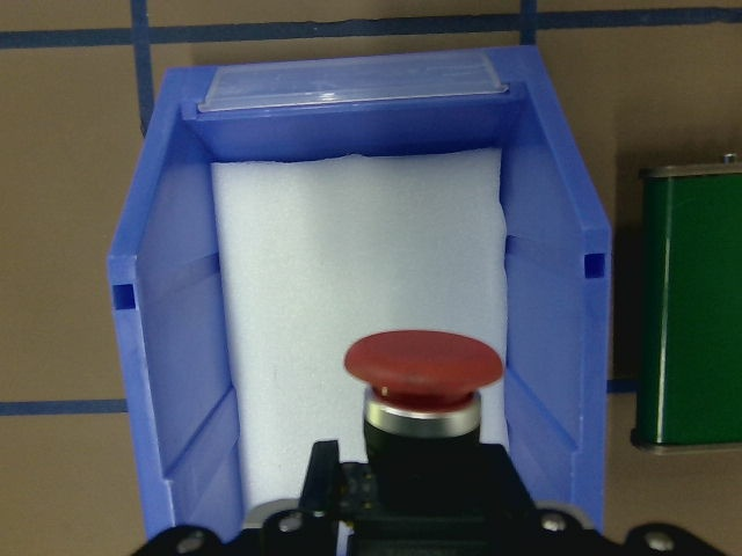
Guess how far the red-capped button at (x=419, y=370) is from the lens. Tell me briefly. -> About 14.4 centimeters from the camera.
How much length does the red-capped button at (x=419, y=370) have? Tell me briefly. -> around 4.3 centimeters
